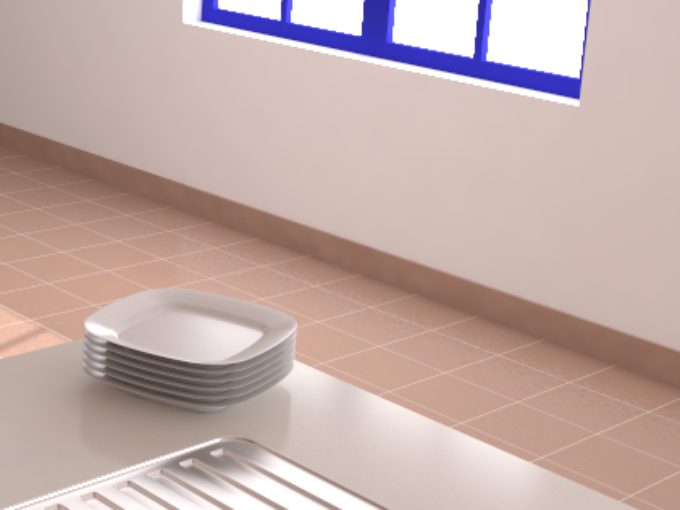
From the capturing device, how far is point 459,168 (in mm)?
4508

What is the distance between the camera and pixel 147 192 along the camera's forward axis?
218 inches

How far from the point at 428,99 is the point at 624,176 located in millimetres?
710

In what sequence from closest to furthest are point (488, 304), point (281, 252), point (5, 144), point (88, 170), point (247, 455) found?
point (247, 455)
point (488, 304)
point (281, 252)
point (88, 170)
point (5, 144)

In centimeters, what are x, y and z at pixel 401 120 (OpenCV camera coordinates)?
(20, -43, 463)

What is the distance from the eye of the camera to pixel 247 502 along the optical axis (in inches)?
57.5

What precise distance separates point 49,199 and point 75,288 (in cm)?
105

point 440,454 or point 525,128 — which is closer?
point 440,454

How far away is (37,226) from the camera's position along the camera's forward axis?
5050mm

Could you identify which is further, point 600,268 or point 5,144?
point 5,144

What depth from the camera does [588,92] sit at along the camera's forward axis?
4.15 metres

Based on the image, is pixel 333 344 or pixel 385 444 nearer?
pixel 385 444

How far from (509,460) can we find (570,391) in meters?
2.45

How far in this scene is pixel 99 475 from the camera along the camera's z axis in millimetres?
1476

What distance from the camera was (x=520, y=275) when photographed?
4.42 metres

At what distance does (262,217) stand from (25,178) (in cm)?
115

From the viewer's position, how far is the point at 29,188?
18.2 ft

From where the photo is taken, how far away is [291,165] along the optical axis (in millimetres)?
4999

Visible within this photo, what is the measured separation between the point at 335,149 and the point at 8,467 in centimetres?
344

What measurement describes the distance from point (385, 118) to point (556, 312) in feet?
2.76

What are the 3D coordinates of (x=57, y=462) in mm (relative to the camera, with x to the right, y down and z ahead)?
(-294, 216, 1493)

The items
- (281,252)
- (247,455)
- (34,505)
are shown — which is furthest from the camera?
(281,252)

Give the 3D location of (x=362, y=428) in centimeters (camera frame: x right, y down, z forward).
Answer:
(2, 19, 165)
